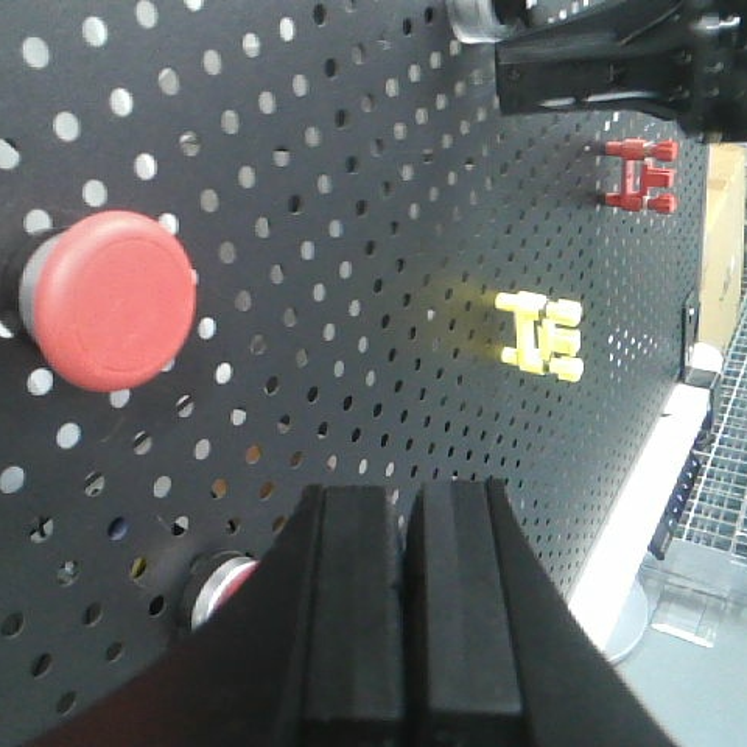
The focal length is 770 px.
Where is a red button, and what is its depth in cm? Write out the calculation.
Pixel: (112, 299)
Edges: (39, 347), (187, 254)
Span in pixels = √((187 - 39)² + (347 - 254)²) = 175 px
Physical span ≈ 4.2 cm
Depth = focal length × physical span / span in pixels = 770 × 4.2 / 175 = 18.5 cm
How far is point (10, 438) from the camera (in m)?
0.184
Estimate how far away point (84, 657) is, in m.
0.213
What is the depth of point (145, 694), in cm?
6.5
